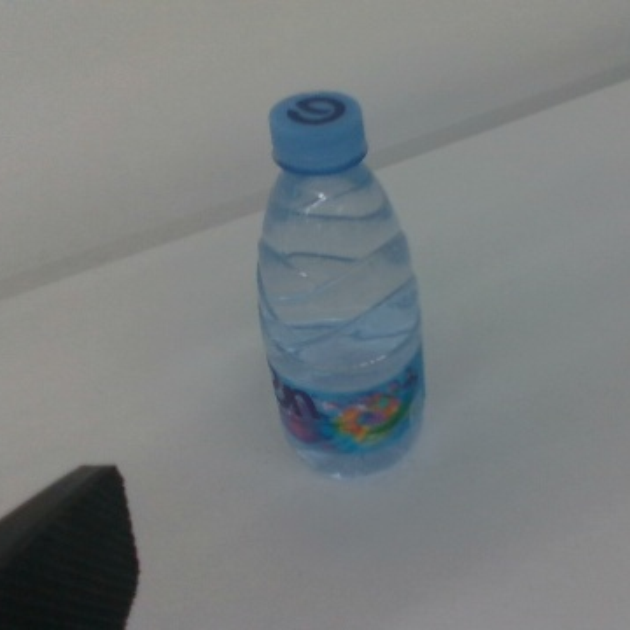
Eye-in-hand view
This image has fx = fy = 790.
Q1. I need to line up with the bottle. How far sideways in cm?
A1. left: 2.9 centimetres

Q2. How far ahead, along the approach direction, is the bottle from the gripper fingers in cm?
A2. 17.6 centimetres

